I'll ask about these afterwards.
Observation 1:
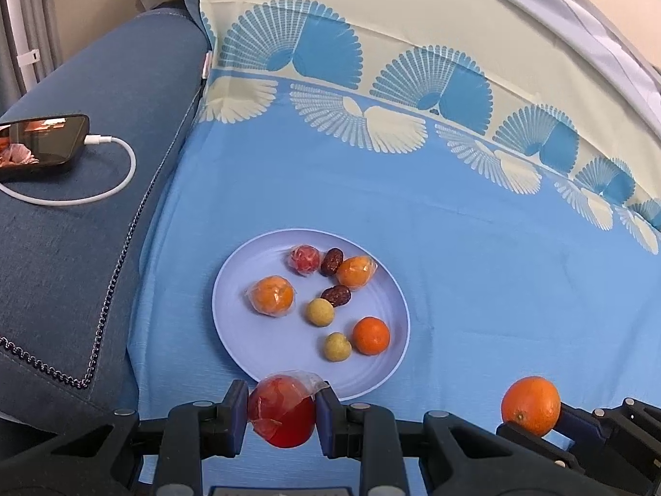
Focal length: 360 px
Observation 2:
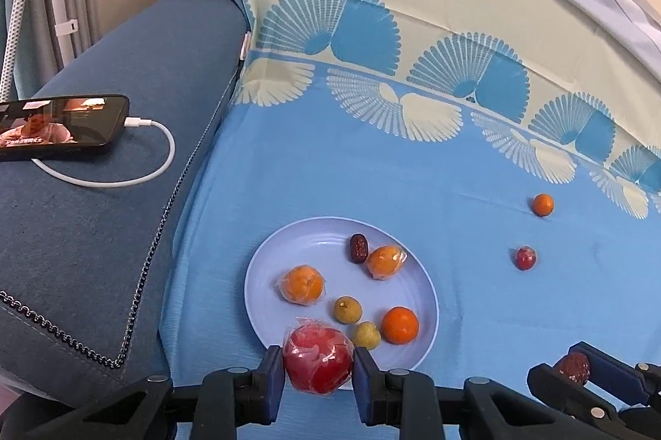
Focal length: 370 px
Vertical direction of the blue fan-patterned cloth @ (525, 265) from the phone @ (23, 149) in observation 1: down
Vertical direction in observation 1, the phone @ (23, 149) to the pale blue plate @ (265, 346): down.
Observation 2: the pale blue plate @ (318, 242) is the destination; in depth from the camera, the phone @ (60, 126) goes farther
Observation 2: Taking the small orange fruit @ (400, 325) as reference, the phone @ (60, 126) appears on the left side in the photo.
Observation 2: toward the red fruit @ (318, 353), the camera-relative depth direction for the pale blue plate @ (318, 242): closer
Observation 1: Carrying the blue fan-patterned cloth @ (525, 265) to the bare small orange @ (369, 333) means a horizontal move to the left in the frame.
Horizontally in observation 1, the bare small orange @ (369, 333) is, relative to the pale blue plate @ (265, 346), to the right.
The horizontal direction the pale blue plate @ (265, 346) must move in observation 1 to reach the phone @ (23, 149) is left.
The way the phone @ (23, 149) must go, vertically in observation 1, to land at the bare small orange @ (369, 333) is down.
